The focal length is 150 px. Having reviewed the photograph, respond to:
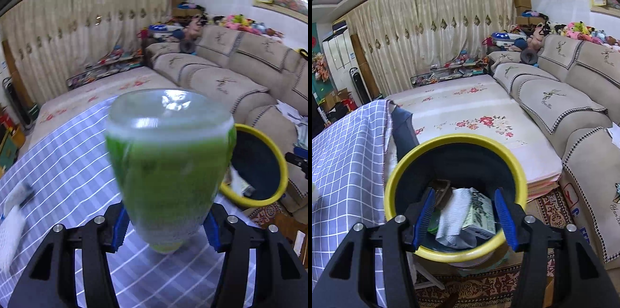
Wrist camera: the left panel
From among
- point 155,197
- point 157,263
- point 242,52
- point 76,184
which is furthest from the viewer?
point 242,52

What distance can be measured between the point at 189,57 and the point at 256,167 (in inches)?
60.37

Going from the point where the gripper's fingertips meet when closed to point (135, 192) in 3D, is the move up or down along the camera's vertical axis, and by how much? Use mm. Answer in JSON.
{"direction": "up", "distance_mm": 21}

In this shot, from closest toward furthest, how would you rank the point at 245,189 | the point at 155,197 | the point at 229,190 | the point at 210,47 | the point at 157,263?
the point at 155,197 → the point at 157,263 → the point at 229,190 → the point at 245,189 → the point at 210,47

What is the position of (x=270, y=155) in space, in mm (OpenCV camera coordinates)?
(324, 2, 312)

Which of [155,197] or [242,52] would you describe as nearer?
[155,197]

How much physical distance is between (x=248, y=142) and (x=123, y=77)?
1.90 metres

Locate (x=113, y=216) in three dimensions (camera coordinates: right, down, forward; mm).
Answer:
(-25, 38, 80)

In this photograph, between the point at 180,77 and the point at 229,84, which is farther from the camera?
the point at 180,77

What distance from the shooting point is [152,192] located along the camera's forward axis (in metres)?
0.06

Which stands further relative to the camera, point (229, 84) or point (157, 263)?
point (229, 84)

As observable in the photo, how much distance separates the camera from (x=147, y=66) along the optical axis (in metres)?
2.03

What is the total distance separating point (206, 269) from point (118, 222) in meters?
0.14

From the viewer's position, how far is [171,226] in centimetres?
7.4

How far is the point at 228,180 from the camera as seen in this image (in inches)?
13.65

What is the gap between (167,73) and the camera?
5.012 feet

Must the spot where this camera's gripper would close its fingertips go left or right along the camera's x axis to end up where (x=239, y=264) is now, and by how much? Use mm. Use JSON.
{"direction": "right", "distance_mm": 26}

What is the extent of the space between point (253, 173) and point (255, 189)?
5.0cm

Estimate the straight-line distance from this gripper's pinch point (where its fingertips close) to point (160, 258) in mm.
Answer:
88

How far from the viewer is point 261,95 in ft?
2.73

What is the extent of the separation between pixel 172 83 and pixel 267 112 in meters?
1.14

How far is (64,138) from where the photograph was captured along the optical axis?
259 mm

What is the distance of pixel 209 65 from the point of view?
123.8 centimetres

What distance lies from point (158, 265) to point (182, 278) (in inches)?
1.38

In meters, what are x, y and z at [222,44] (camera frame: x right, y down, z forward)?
(0.791, -1.320, 1.237)

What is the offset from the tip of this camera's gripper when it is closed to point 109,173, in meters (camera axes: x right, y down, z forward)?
(-0.078, -0.006, 0.091)

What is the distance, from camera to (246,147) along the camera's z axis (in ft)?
1.22
